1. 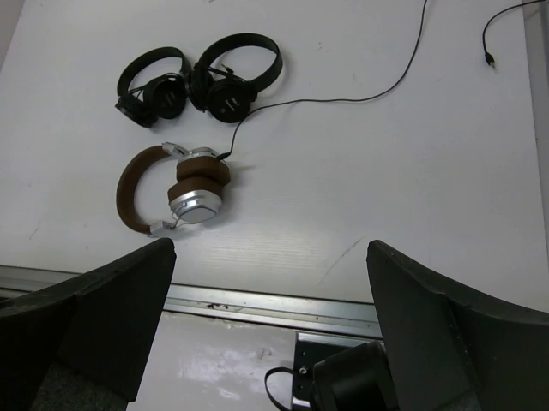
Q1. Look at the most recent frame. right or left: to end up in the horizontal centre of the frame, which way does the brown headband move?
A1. right

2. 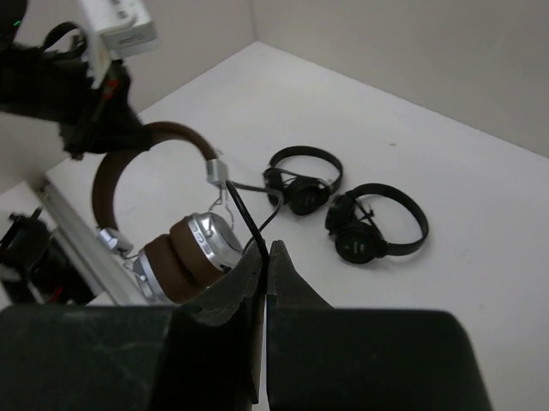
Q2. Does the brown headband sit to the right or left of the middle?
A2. left

